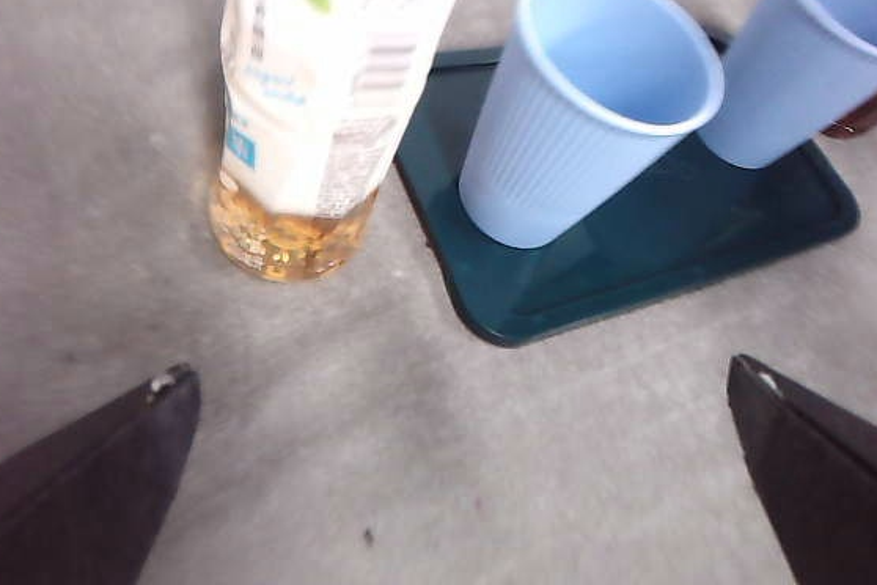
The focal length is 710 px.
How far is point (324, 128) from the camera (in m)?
0.22
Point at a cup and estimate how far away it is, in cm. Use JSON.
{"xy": [609, 73], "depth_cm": 31.7}
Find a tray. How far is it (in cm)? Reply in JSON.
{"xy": [700, 219], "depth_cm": 39.9}
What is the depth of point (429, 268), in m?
0.34
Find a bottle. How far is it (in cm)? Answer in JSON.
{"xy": [299, 43], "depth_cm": 19.2}
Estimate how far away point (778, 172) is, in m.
0.44
